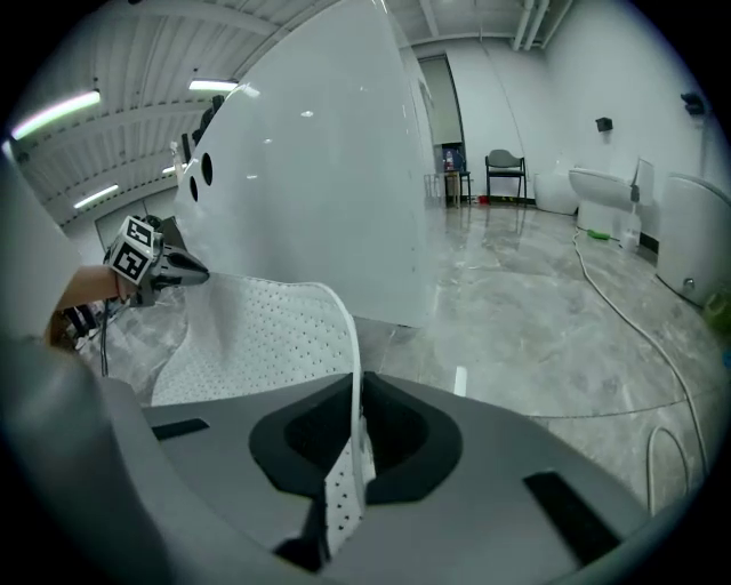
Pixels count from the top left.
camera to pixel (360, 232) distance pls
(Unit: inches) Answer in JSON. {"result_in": 10.2}
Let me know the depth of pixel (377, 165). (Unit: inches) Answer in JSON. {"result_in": 7.7}
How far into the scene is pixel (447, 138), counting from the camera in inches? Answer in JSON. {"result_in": 81.5}
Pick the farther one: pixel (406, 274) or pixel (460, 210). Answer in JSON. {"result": "pixel (460, 210)"}
